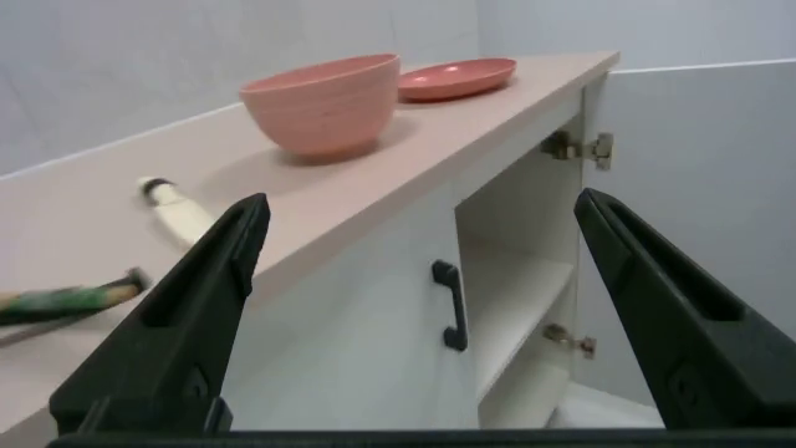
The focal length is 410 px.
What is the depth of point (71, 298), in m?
0.205
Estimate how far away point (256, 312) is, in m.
0.245
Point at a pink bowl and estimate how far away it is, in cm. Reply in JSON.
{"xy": [321, 106], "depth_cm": 32.7}
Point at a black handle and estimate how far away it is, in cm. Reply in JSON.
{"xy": [443, 269], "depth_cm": 37.6}
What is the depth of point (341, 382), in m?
0.316
